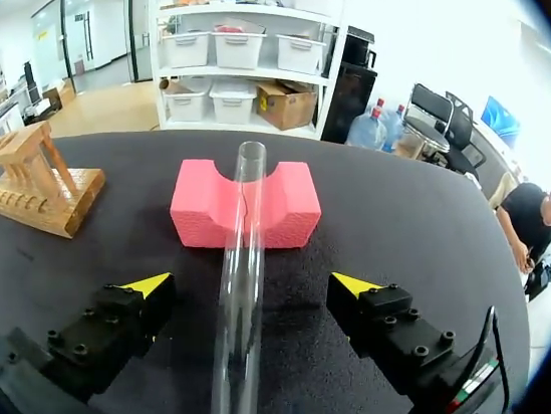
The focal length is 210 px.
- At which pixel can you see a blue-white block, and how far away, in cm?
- I don't see a blue-white block.
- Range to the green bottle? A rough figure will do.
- I'd need a view that shows the green bottle, and this one doesn't.
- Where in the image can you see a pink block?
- 291,207
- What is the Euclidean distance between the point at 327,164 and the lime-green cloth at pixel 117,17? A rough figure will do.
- I'd need a view that shows the lime-green cloth, and this one doesn't.
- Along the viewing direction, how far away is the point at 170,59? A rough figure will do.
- 94 cm.
